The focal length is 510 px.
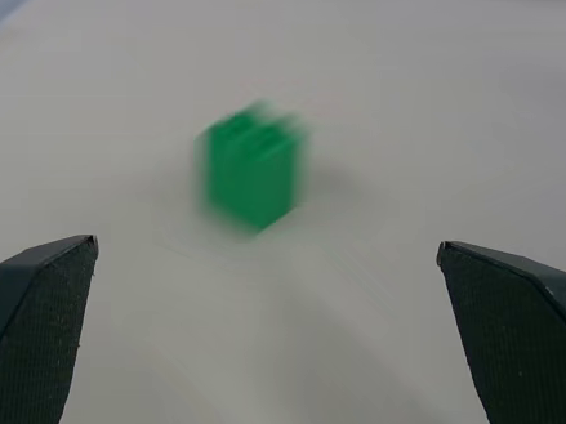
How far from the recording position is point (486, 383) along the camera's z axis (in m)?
0.087

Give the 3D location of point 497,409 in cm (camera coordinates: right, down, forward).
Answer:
(3.4, 3.2, 8.4)

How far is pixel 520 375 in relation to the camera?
78 mm

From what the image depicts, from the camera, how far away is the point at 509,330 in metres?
0.082

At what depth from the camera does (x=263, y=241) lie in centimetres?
22.0

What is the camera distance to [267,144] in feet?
0.674

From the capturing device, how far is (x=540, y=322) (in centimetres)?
7.5

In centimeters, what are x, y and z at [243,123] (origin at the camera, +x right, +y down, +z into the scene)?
(-1.7, -3.7, 21.5)

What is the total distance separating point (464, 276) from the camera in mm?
99

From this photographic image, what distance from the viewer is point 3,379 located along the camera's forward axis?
59mm

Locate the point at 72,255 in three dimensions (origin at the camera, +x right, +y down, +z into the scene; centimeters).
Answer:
(-3.7, 0.8, 8.8)

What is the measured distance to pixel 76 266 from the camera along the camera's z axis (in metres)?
0.090
